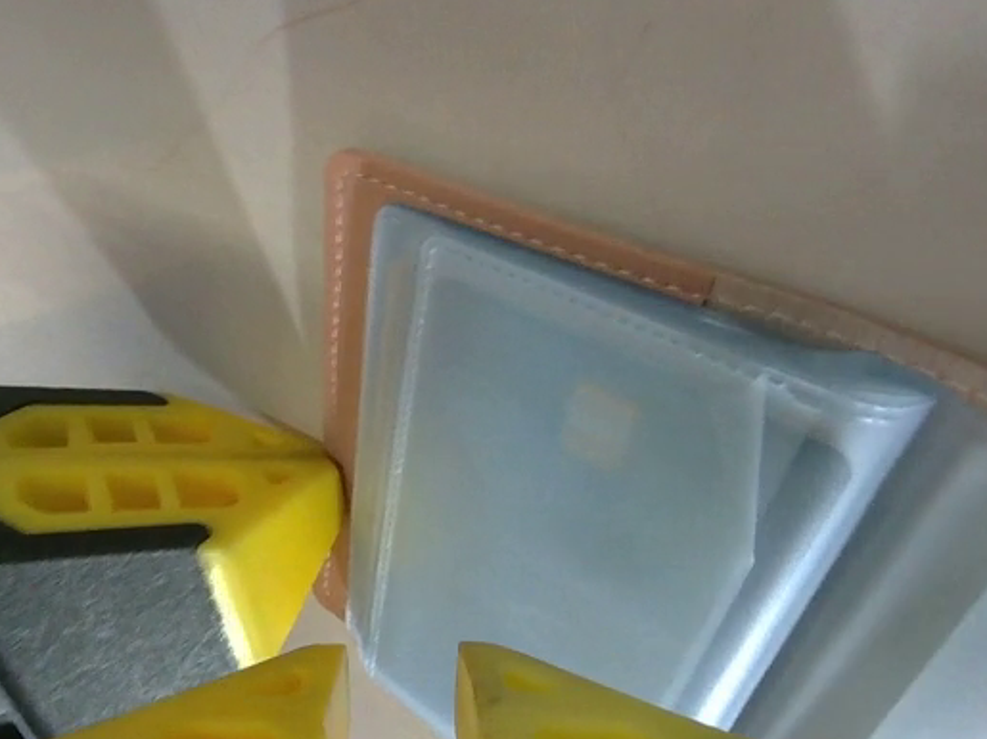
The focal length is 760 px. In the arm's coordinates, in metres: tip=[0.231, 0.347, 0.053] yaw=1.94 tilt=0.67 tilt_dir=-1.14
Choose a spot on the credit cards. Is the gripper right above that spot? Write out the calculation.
Credit cards: at (598, 441)
Where the gripper would land: (526, 560)
Offset right in the image ≈ 0.008 m
Offset up in the image ≈ 0.024 m
Image right, in the arm's axes = (cos(yaw), sin(yaw)) = (cos(1.94), sin(1.94)) = (-0.361, 0.933)
Image up, in the arm's axes = (-sin(yaw), cos(yaw)) = (-0.933, -0.361)
Move = offset right · image right + offset up · image up = 0.008 · (-0.361, 0.933) + 0.024 · (-0.933, -0.361) = (-0.025, -0.001) m
Target = tip + move = (0.231, 0.347) + (-0.025, -0.001) = (0.206, 0.346) m
Distance to move = √((-0.025)² + (-0.001)²) = 0.025 m
Lined up (within 0.02 m)? 0.025 ≥ 0.02, so no
